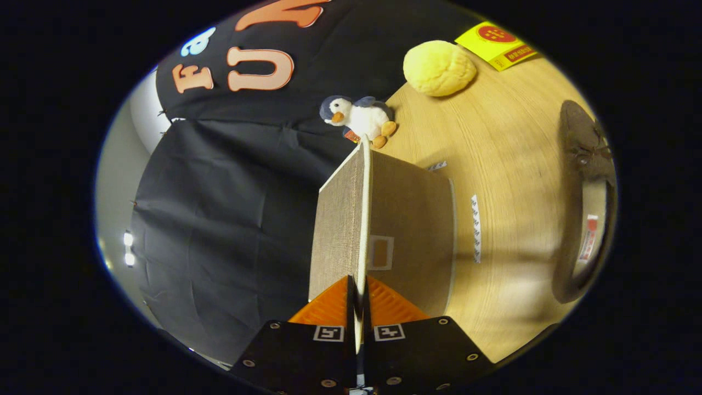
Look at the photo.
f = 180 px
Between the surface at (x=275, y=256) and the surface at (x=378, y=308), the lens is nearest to the surface at (x=378, y=308).
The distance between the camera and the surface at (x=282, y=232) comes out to eighty-two centimetres.
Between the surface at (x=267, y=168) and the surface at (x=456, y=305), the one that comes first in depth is the surface at (x=456, y=305).
